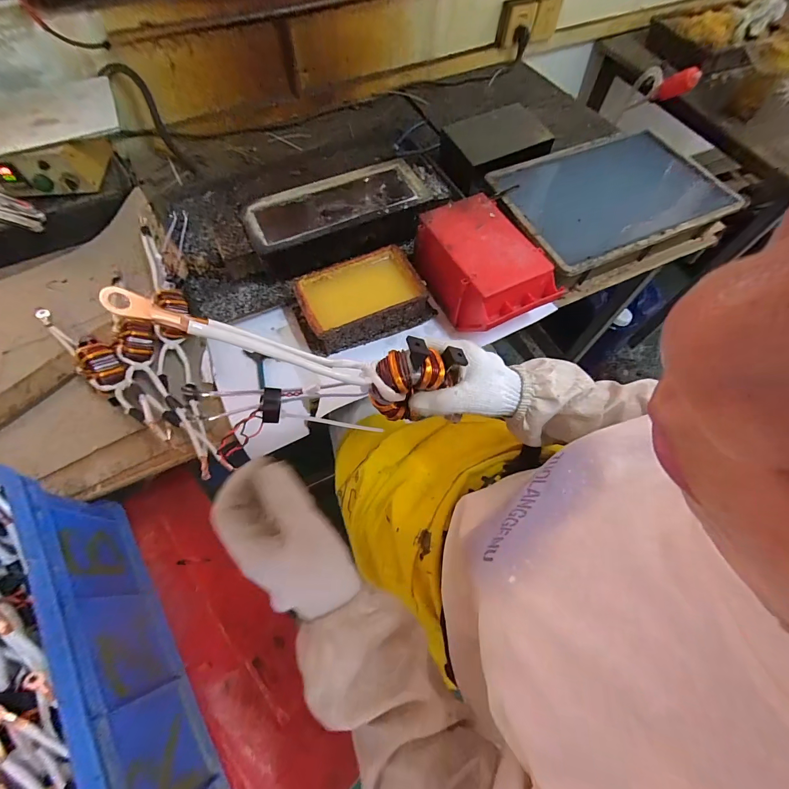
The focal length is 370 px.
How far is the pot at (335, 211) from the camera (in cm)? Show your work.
Endpoints: (251, 245), (449, 182)
Physical size ≈ 41.0 cm
Apparent size = √((449 − 251)² + (245 − 182)²) = 208 px
Depth = focal length × physical size / apparent size = 370 × 41.0 / 208 = 72.9 cm
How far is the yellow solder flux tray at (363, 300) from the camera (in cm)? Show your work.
Endpoints: (303, 331), (426, 288)
Physical size ≈ 22.9 cm
Apparent size = √((426 − 303)² + (331 − 288)²) = 130 px
Depth = focal length × physical size / apparent size = 370 × 22.9 / 130 = 65.2 cm
